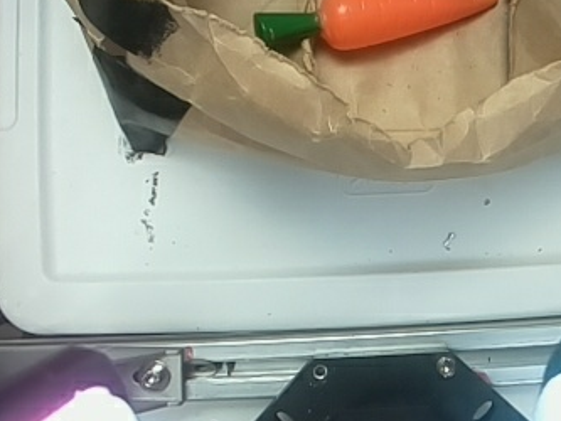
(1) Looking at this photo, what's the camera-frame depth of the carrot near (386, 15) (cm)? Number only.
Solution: 25.9
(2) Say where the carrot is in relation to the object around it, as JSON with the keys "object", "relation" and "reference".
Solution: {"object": "carrot", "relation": "in", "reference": "brown paper bag"}
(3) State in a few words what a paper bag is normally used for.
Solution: Carrying or holding items
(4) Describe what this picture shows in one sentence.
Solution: An orange toy-like carrot with a green top lies in an open, crumpled brown paper bag on a smooth white surface with rounded corners, with metal rails and a black bracket along the bottom edge.
